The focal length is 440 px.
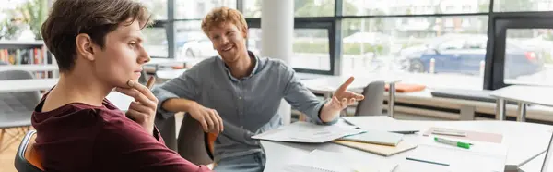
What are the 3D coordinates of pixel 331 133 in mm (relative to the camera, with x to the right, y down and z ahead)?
(206, 178, 1663)

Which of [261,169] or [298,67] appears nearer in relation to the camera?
[261,169]

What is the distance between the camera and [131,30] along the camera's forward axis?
904 mm

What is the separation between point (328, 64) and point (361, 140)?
3.73m

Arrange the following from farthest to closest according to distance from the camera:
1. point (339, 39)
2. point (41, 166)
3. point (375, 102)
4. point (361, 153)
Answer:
point (339, 39) > point (375, 102) > point (361, 153) > point (41, 166)

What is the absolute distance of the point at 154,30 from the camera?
7070 millimetres

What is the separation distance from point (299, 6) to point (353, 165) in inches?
165

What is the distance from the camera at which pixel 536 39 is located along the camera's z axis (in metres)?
3.82

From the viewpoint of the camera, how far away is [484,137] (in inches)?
65.7

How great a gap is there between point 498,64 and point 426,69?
69 centimetres

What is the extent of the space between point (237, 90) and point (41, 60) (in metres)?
5.20

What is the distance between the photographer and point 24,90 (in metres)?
3.20

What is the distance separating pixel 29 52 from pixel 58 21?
597 centimetres

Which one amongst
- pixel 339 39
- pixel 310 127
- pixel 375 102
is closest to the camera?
pixel 310 127

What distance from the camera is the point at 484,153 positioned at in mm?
1435

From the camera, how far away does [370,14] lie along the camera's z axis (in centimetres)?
480

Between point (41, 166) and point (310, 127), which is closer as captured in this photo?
point (41, 166)

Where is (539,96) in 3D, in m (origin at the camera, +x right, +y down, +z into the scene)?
(1.79, 0.07, 3.02)

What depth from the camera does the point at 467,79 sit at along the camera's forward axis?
14.0 ft

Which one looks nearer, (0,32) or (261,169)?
(261,169)

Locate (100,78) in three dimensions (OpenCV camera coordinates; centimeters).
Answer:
(-35, -2, 89)

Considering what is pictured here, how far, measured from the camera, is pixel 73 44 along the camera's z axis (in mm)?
845

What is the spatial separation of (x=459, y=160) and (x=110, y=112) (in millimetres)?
1042
